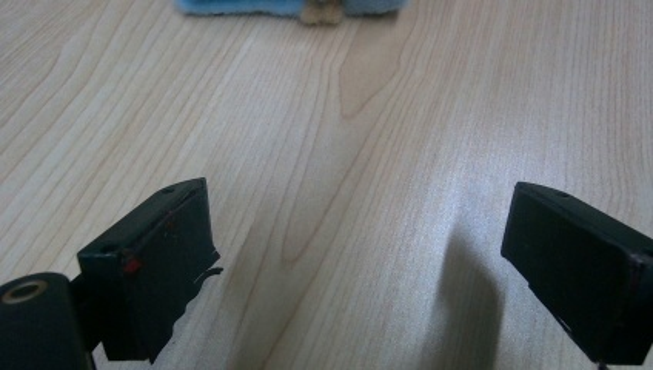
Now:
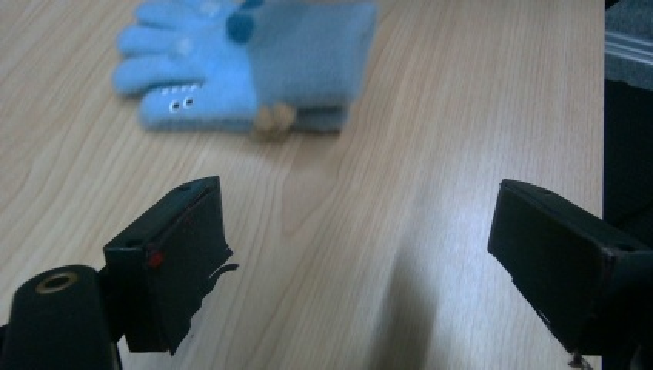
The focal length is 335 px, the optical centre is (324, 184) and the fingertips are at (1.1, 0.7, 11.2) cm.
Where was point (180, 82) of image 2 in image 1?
out of view
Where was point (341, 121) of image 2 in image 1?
[400, 2]
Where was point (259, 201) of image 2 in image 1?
[313, 85]
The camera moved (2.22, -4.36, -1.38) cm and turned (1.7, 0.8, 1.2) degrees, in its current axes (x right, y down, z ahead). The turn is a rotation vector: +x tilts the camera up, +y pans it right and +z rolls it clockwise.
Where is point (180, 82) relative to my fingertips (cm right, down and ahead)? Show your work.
Same point in image 1: out of view, so can't triangulate
Depth ≈ 16.2 cm
Right of the camera = (x - centre x) · depth / focal length = (180 - 324) · 16.2 / 335 = -7.0 cm
Down from the camera = (y - centre y) · depth / focal length = (82 - 184) · 16.2 / 335 = -4.9 cm
Offset = (right, down, depth) - fingertips = (-7.0, -4.9, 16.2) - (1.1, 0.7, 11.2) = (-8.1, -5.6, 5.0) cm
Between the fingers? no
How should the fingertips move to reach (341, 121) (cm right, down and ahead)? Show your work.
Same point in image 1: (400, 2)
Lens distortion: small
Corrected for the turn = (400, 2) rotated by (-1.7, -0.8, -1.2) degrees = (390, 14)
Parallax in y = 14 - 121 = -107 px
Pixels from centre = 14 - 184 = -170 px
Depth = (focal length · move down - pixels from centre · move ahead) / parallax = (335 · (-4.36) - (-170) · (-1.38)) / (-107) = (-1460.6 - 234.6) / (-107) = -1695.2 / (-107) = 15.8 cm
Right of the camera = (x - centre x) · depth / focal length = (341 - 324) · 15.8 / 335 = 0.8 cm
Down from the camera = (y - centre y) · depth / focal length = (121 - 184) · 15.8 / 335 = -3.0 cm
Offset = (right, down, depth) - fingertips = (0.8, -3.0, 15.8) - (1.1, 0.7, 11.2) = (-0.3, -3.7, 4.6) cm
Between the fingers? no
